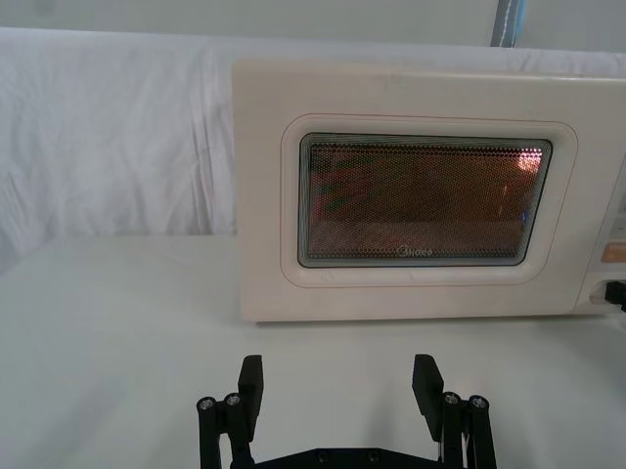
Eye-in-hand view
Ranking the door at [421, 209] and the white cloth backdrop at [109, 138] by depth, the farther comes out as the white cloth backdrop.
Ranking pixel [276, 208] and pixel [140, 142] by depth, the farther comes out as pixel [140, 142].
Ranking pixel [215, 139] and pixel [473, 216] by depth, the farther comes out as pixel [215, 139].
Ranking pixel [419, 419] and pixel [50, 90] by depth, the farther comes out as pixel [50, 90].
Between the door at [421, 209] and the white cloth backdrop at [109, 138], the distance is 51.5cm.
The vector from pixel [140, 142] to pixel [50, 90] has a length of 14.4cm.
